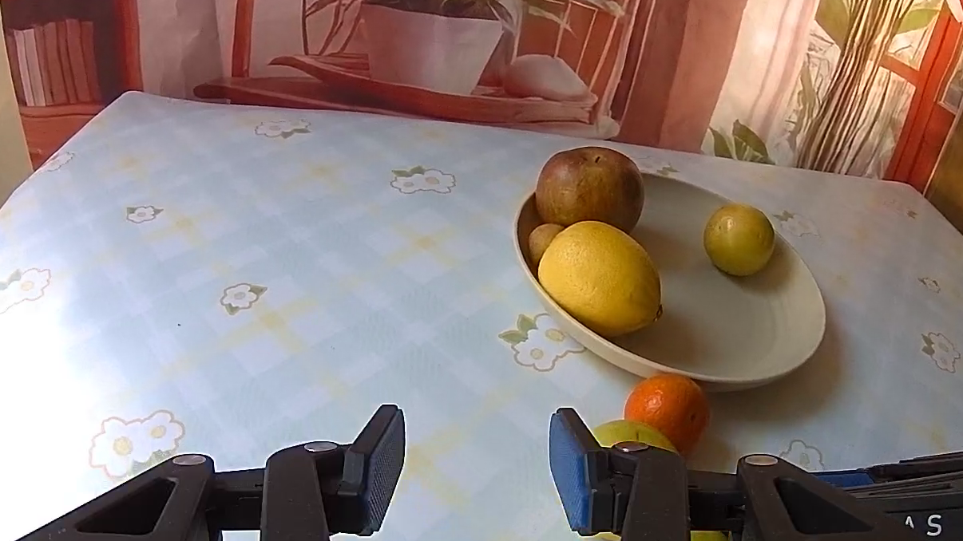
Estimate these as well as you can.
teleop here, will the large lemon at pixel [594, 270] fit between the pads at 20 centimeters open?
yes
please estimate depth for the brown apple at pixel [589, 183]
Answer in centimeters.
32.9 centimeters
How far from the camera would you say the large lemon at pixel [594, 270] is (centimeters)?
27.9 centimeters
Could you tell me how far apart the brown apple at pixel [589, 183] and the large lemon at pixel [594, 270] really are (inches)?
2.8 inches
